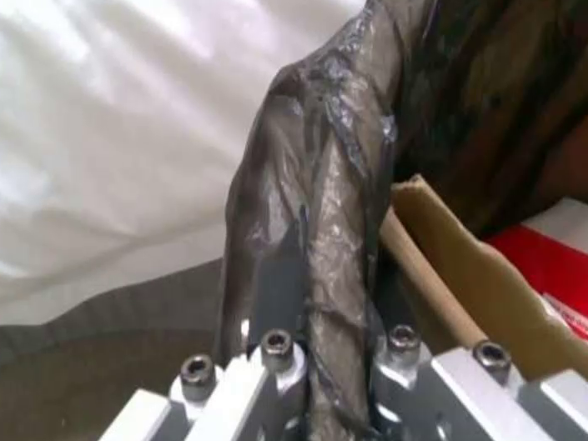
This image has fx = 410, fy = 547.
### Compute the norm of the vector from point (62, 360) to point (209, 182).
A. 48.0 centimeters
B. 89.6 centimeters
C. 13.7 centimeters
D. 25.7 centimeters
A

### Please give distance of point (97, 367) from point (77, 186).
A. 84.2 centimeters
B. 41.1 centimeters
B

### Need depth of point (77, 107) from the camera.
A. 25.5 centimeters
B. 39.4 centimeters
A

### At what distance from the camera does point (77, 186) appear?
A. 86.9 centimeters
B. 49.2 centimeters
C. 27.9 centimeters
C

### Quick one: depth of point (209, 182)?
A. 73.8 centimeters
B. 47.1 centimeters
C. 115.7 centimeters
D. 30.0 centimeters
D

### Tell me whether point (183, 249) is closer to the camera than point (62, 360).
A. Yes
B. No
A

